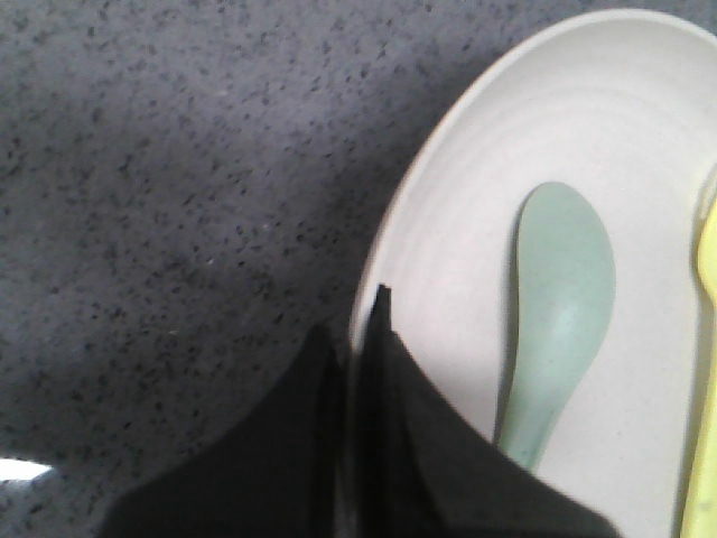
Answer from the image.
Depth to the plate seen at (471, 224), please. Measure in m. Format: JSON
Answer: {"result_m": 0.174}
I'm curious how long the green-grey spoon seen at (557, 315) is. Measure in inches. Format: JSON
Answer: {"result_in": 3.4}
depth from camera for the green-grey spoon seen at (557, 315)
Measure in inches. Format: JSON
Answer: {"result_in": 7.3}
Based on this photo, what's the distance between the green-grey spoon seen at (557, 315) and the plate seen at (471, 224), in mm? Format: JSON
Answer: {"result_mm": 45}
